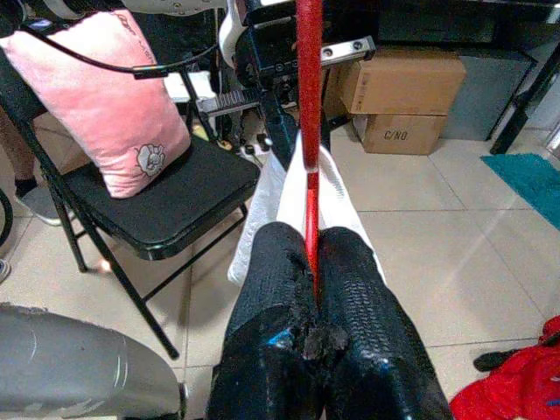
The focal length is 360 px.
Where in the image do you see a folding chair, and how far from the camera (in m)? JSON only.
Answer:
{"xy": [167, 210], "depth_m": 0.767}

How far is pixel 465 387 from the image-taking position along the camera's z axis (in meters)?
0.875

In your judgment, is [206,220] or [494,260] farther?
[494,260]

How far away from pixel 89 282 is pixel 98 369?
33.02 inches

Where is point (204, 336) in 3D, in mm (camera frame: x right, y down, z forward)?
(-198, 346, 932)

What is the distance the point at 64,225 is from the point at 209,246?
385mm

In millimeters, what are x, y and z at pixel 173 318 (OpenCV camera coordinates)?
(-289, 308, 965)

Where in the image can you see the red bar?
[309, 157]

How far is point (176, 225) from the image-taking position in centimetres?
74.1

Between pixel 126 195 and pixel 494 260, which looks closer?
pixel 126 195

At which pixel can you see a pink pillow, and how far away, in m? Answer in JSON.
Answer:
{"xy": [114, 97], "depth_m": 0.700}

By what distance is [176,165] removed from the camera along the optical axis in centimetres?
86.0

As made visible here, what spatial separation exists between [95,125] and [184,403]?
1.754ft

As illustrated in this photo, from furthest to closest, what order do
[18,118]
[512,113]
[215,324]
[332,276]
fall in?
1. [512,113]
2. [215,324]
3. [18,118]
4. [332,276]

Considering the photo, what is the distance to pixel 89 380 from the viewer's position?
0.332 meters

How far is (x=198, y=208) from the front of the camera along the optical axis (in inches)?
30.51

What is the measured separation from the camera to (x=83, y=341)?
0.338 meters

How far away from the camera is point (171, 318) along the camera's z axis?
96.3 centimetres

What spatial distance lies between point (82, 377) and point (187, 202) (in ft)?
1.601

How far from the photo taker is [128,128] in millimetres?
723
